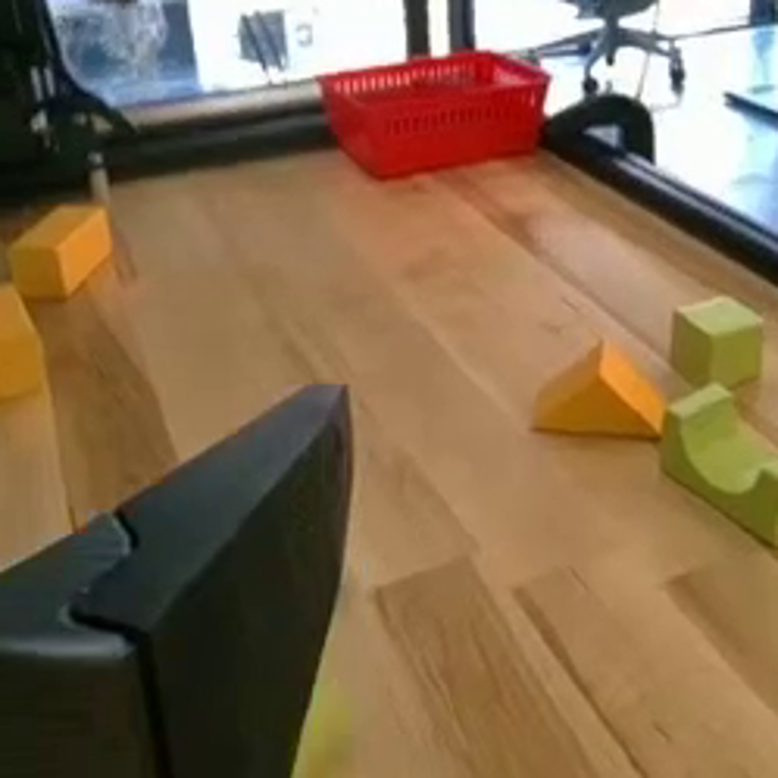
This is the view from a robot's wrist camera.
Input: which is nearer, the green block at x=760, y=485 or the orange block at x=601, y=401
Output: the green block
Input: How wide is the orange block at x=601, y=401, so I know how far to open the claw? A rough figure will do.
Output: 5 cm
